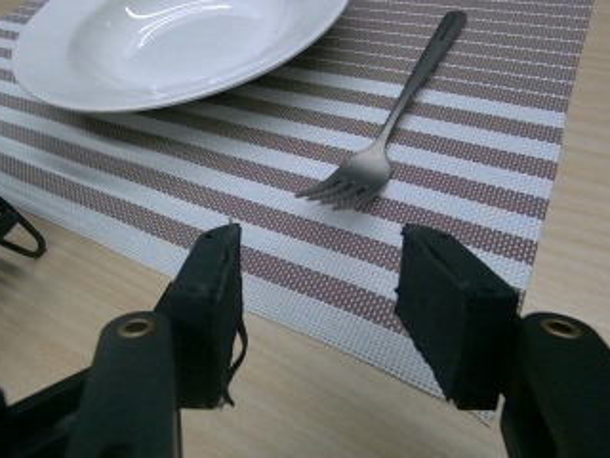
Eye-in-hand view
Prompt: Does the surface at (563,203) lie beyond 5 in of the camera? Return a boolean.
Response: true

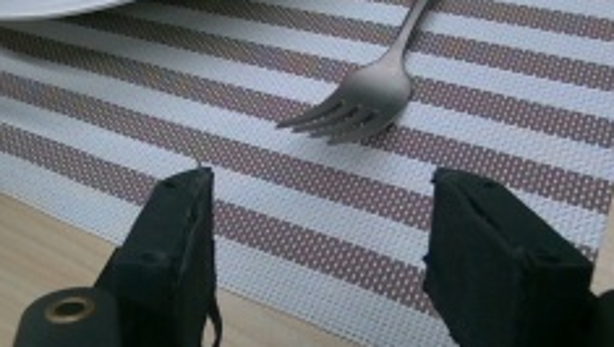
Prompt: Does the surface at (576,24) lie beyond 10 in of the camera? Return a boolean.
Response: false

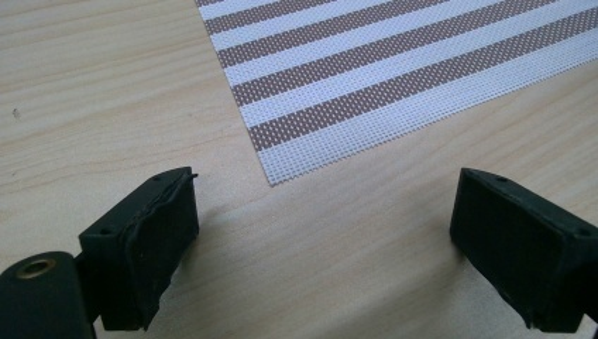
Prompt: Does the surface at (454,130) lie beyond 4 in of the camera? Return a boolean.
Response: true

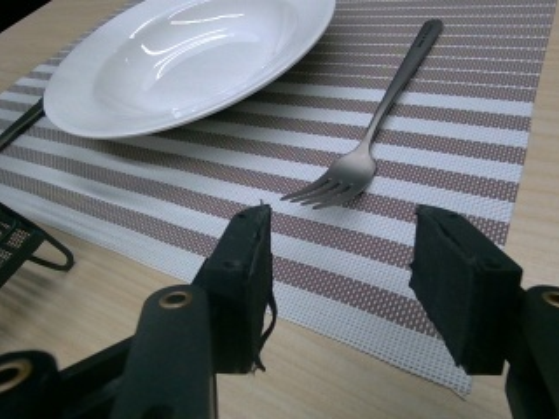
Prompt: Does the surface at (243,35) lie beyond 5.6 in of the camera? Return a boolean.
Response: true

